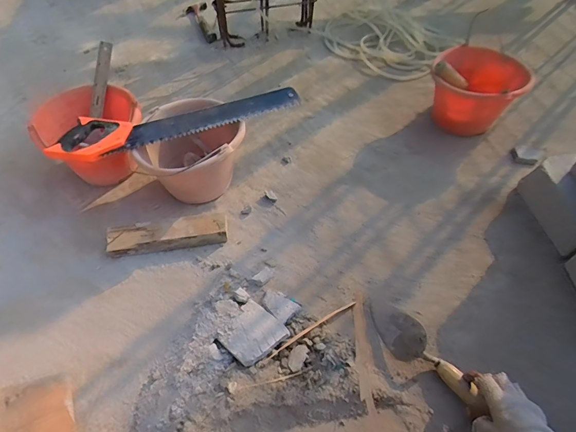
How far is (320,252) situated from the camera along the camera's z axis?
0.860 metres

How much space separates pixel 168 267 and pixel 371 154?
0.616m

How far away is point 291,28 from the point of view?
1.404 m

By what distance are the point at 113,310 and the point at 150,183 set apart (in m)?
0.349

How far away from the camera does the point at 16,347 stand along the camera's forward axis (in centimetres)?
72.5

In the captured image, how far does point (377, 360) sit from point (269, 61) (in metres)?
1.038

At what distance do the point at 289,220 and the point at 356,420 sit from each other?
45.0 cm

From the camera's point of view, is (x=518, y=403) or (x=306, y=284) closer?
(x=518, y=403)

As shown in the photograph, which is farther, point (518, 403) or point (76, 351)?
point (76, 351)

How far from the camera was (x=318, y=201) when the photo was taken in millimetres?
949

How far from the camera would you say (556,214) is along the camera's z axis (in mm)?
857

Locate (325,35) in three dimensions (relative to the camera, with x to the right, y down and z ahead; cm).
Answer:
(13.9, -67.5, 140.0)

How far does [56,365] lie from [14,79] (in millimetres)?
1061

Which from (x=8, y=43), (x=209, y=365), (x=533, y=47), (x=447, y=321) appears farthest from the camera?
(x=8, y=43)

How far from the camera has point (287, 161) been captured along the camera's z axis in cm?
104.2

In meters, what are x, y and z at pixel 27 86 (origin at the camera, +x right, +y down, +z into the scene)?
(-0.868, -0.432, 1.247)

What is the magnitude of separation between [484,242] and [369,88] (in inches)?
22.95

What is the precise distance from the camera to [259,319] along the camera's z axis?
0.732 m

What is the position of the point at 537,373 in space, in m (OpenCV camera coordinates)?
(0.456, 0.287, 0.685)

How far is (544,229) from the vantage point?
0.880 meters

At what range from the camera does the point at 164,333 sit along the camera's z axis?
2.422 feet

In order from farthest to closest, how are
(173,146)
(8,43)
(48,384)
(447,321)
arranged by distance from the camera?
(8,43)
(173,146)
(447,321)
(48,384)

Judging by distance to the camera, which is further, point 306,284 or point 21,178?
point 21,178
